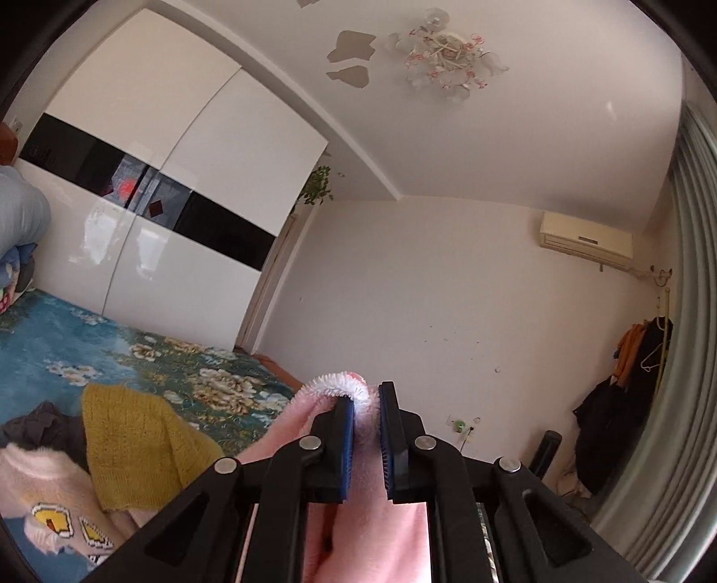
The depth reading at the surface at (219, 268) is 5.4ft.
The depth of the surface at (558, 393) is 5.4ft.
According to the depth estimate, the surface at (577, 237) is 5.5ft from the camera.
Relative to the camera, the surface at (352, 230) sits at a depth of 10.1ft.
